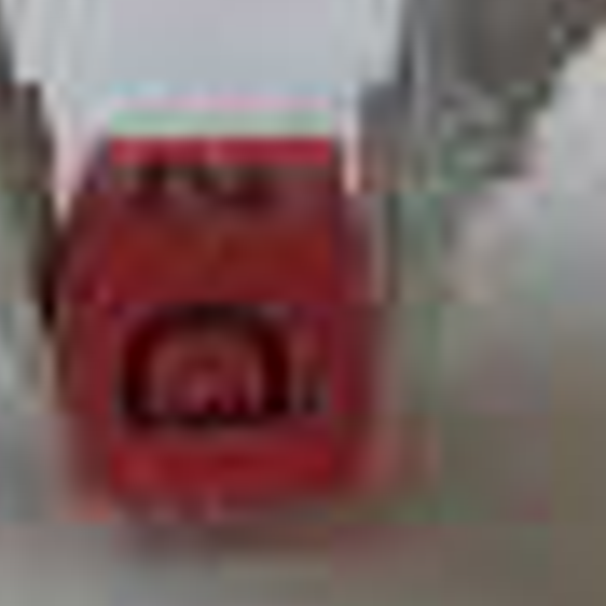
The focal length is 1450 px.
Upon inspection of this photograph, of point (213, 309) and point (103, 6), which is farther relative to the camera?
point (103, 6)

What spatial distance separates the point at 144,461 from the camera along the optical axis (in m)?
0.19

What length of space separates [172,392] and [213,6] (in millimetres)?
87

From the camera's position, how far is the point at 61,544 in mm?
185

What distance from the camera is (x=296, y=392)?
18.7 centimetres

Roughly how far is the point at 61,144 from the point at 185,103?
0.02 meters

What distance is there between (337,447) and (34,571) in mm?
42

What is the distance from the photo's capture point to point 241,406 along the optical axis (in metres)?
0.19

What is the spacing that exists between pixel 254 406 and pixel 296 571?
22 mm

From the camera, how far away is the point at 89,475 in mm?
194

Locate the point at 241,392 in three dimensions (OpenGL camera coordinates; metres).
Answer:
(-0.008, -0.012, -0.187)

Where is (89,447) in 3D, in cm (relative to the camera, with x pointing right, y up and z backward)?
(-2.8, -1.9, -19.2)

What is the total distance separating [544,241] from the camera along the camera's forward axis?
0.22m

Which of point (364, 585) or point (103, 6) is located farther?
point (103, 6)

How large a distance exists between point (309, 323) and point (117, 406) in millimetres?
28

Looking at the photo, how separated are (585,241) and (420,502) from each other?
52 mm

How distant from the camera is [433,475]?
191mm

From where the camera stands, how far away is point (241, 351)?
183 mm

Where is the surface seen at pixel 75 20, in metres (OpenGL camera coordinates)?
(-0.039, 0.048, -0.247)

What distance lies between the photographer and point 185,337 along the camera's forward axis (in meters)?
0.18
